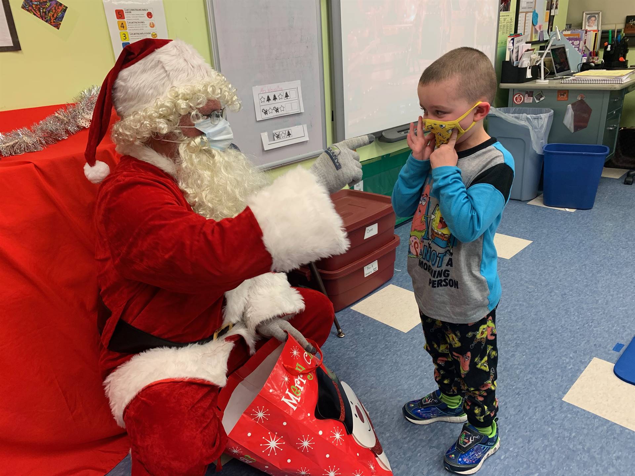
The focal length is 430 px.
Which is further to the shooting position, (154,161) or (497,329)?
(497,329)

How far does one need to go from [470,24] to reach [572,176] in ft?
4.18

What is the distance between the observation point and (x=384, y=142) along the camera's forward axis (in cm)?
267

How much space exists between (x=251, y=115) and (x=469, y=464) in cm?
158

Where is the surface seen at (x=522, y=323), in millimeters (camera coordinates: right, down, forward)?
(879, 367, 1827)

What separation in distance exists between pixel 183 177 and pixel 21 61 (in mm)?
728

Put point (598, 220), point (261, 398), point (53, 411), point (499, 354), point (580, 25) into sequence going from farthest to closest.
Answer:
point (580, 25)
point (598, 220)
point (499, 354)
point (53, 411)
point (261, 398)

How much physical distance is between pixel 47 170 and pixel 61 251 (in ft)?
0.77

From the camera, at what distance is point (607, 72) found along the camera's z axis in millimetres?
3281

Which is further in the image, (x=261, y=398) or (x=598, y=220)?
(x=598, y=220)

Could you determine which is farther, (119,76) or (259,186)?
(259,186)

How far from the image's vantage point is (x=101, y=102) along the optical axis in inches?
40.2

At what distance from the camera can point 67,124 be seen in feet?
4.38

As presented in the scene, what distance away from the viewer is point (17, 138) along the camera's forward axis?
1.21 m

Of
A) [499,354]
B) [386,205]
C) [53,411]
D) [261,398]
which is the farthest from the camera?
[386,205]

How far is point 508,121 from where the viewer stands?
2984mm

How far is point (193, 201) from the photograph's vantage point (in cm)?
110

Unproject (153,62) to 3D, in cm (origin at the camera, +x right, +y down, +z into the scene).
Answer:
(-40, -43, 105)

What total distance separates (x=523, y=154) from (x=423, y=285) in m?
2.34

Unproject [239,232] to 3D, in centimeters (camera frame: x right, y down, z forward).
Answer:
(-16, -1, 89)

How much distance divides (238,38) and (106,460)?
1.65m

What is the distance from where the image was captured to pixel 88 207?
4.22 ft

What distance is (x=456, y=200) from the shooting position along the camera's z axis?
3.19 feet
